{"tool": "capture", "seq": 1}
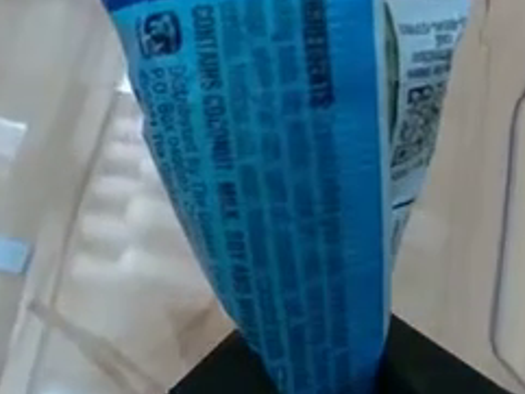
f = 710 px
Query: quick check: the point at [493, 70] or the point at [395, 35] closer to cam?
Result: The point at [395, 35]
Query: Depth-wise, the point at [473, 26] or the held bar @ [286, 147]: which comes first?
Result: The held bar @ [286, 147]
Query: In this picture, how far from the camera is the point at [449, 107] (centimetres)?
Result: 22.7 cm
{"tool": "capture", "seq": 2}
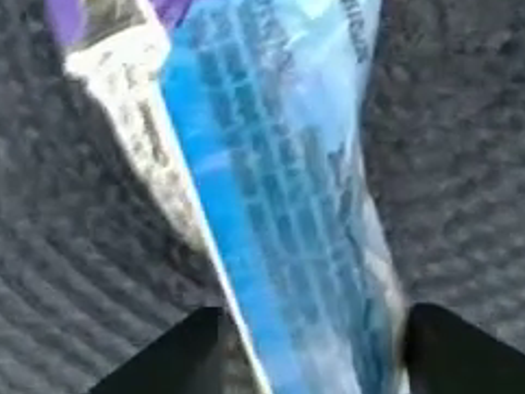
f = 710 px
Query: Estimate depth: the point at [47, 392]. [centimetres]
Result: 13.7 cm
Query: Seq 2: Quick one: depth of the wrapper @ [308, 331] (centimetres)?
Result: 10.3 cm
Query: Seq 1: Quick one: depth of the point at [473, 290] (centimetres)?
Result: 21.0 cm
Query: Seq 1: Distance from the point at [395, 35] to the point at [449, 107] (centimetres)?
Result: 16.0 cm
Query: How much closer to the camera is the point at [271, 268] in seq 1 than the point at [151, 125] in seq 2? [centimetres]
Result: 2.3 cm
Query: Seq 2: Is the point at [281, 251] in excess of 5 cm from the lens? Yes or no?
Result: Yes
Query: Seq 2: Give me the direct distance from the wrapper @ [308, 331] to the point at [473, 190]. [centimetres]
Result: 4.0 cm
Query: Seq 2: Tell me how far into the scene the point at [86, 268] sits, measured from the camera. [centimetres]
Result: 12.6 cm
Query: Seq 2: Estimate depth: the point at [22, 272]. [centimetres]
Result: 12.5 cm
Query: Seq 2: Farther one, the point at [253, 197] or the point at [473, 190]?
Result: The point at [473, 190]
